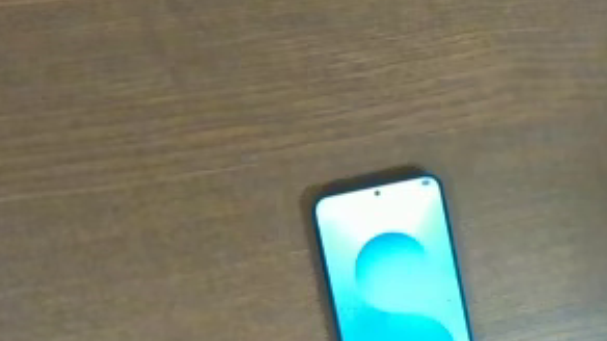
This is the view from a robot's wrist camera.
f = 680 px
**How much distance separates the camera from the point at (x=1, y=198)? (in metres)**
~0.373m.

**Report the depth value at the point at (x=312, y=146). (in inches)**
~15.2in.

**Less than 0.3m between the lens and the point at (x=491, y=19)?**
No.

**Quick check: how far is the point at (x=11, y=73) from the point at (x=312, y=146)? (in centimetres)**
~16.4cm.

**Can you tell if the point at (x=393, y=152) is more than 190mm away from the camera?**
Yes.

